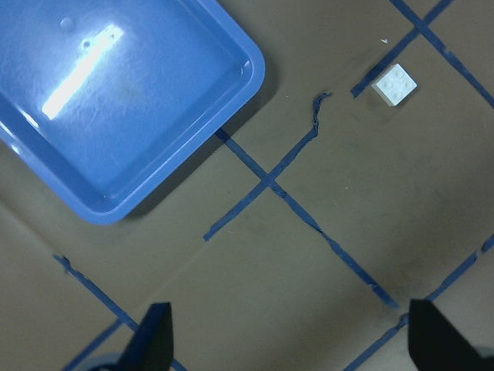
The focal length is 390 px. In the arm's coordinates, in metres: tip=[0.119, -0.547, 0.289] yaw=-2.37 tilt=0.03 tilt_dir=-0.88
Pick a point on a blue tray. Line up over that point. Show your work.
Blue tray: at (120, 65)
Where the gripper would land: (270, 204)
Gap right in the picture: about -0.165 m
Gap up in the picture: about 0.159 m
Picture right, in the arm's axes = (cos(yaw), sin(yaw)) = (cos(-2.37), sin(-2.37)) = (-0.717, -0.697)
Picture up, in the arm's axes = (-sin(yaw), cos(yaw)) = (0.697, -0.717)
Move = gap right * picture right + gap up * picture up = -0.165 * (-0.717, -0.697) + 0.159 * (0.697, -0.717) = (0.229, 0.001) m
Target = tip + move = (0.119, -0.547) + (0.229, 0.001) = (0.348, -0.546) m
Length of the move = sqrt(0.229^2 + 0.001^2) = 0.229 m
Lined up before moving (within 0.02 m)? 0.229 >= 0.02, so no
